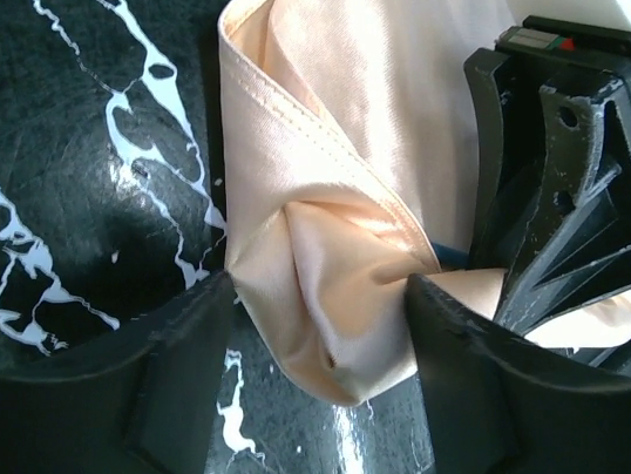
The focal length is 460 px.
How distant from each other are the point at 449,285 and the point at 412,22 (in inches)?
4.33

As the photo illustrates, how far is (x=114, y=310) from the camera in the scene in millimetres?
139

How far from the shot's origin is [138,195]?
0.455 ft

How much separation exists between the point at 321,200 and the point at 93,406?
0.11 metres

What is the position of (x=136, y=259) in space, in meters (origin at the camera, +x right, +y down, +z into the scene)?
(-0.054, 0.007, 0.141)

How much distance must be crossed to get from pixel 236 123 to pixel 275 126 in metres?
0.01

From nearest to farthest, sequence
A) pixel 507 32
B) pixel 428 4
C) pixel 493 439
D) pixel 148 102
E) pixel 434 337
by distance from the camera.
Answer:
pixel 493 439 → pixel 434 337 → pixel 148 102 → pixel 507 32 → pixel 428 4

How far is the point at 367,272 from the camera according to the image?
0.489ft

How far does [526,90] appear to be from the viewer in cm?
17.1

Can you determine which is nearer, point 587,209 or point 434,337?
point 434,337

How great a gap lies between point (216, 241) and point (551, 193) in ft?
0.38

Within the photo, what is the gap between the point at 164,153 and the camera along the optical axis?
14.2 centimetres

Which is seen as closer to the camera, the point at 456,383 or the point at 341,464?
the point at 456,383

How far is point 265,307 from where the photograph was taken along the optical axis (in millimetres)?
148

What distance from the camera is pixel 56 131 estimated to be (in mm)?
125

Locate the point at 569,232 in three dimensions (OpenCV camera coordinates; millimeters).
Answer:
(90, -1, 158)

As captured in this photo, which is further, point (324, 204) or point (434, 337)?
point (324, 204)

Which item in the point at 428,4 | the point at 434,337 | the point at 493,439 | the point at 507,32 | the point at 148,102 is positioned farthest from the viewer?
the point at 428,4

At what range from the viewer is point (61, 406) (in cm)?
4.7

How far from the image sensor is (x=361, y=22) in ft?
0.57

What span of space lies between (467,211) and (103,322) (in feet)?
0.53

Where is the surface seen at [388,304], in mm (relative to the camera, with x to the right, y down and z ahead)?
(23, 21, 145)

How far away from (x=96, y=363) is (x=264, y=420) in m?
0.11
